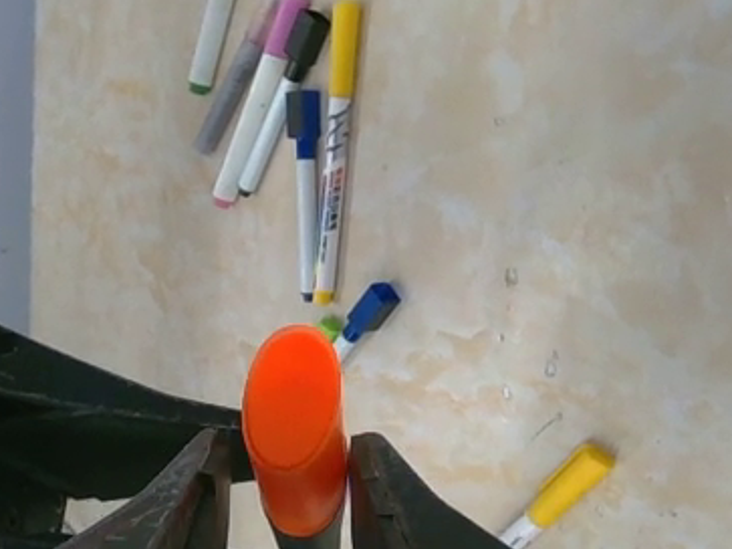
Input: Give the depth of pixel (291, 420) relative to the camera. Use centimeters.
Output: about 12.1 centimetres
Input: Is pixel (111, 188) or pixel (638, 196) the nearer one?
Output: pixel (638, 196)
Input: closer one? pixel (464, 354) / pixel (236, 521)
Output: pixel (464, 354)
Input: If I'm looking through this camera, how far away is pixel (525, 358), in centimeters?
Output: about 32.0 centimetres
